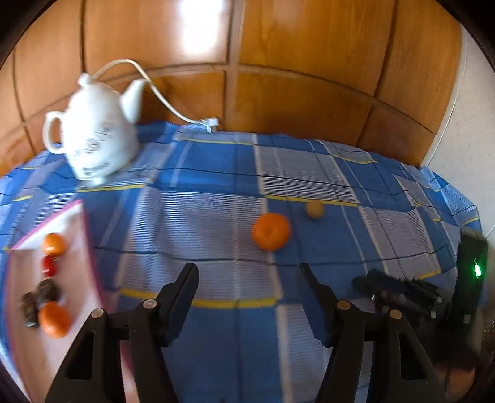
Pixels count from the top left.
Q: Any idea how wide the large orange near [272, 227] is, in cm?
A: I'd estimate 4.1 cm.
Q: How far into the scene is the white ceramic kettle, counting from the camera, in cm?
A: I'd estimate 21.0 cm.
